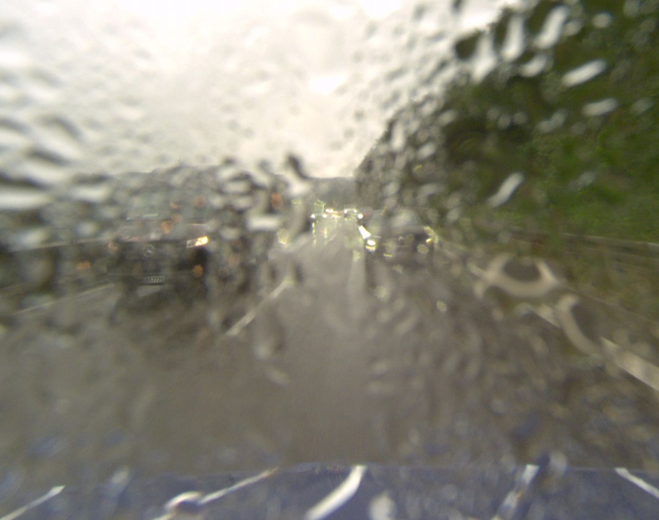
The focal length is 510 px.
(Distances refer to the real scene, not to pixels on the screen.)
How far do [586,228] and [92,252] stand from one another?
39.3 ft

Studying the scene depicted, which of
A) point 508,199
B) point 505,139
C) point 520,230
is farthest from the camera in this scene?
point 505,139

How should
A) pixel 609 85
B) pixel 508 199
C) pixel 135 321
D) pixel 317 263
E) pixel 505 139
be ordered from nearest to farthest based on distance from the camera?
1. pixel 135 321
2. pixel 317 263
3. pixel 609 85
4. pixel 508 199
5. pixel 505 139

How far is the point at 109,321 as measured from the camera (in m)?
8.20

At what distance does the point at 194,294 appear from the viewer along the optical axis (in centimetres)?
1056

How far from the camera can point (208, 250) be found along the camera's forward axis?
9477 millimetres

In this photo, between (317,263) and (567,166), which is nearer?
(317,263)

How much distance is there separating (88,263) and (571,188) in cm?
1687

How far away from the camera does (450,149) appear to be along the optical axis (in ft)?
199

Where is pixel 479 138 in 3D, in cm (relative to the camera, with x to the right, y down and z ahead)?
(1832, -1480, 5912)

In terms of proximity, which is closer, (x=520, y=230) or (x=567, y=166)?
(x=520, y=230)

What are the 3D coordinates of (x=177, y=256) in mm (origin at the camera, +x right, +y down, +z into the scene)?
(-2595, -97, 9025)

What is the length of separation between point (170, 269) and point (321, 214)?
5135cm

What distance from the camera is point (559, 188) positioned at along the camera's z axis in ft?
65.8

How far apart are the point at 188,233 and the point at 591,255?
7.12 metres

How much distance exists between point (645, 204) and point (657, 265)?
5.15 m

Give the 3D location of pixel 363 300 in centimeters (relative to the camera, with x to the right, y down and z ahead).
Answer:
(63, 68, 889)

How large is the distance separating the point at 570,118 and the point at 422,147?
1802 inches

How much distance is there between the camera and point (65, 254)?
490 inches

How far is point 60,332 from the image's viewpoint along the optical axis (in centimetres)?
768

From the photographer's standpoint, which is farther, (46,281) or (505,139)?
(505,139)

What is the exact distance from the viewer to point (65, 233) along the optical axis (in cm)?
1265

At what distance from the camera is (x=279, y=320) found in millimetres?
7686
